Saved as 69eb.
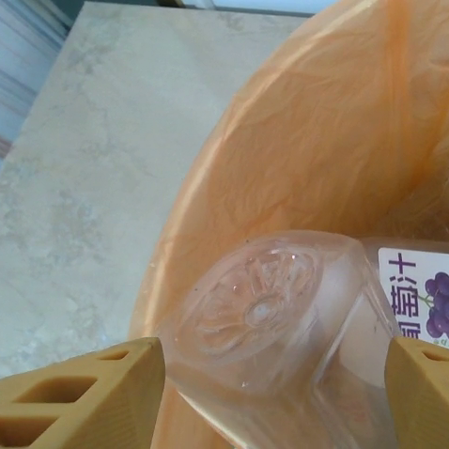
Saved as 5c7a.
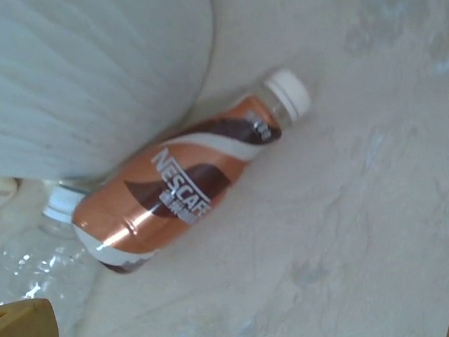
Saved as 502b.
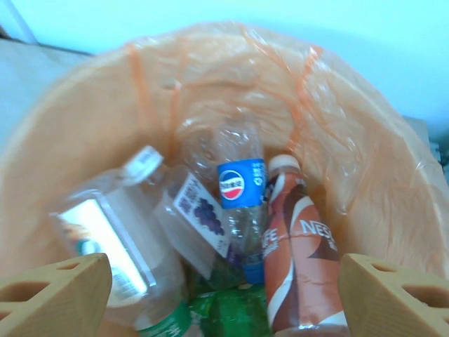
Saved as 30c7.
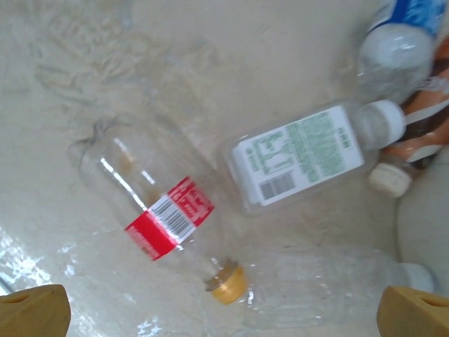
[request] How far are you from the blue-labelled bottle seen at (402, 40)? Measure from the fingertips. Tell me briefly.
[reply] Around 26.1 cm, I'd say.
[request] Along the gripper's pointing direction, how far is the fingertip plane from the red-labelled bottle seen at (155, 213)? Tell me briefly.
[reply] About 10.5 cm.
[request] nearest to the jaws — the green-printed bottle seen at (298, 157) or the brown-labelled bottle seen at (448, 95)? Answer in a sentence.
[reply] The answer is the green-printed bottle.
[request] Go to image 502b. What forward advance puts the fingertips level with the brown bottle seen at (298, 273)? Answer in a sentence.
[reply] It's 6.6 cm.
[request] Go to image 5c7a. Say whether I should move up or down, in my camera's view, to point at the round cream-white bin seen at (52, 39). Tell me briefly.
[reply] Up, as the camera sees it.
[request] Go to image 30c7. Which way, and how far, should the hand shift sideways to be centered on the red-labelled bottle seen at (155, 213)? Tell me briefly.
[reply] 4.5 cm left, more or less.
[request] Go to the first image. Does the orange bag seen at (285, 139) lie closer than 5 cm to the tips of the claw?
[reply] no
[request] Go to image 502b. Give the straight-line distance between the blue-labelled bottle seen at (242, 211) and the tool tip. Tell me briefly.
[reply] About 15.1 cm straight-line.
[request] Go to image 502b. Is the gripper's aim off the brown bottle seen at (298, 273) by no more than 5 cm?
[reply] no
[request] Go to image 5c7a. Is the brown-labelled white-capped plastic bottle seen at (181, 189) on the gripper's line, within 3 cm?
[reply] no
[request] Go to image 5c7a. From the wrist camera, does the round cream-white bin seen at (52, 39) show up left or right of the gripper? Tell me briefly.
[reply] Should be left.
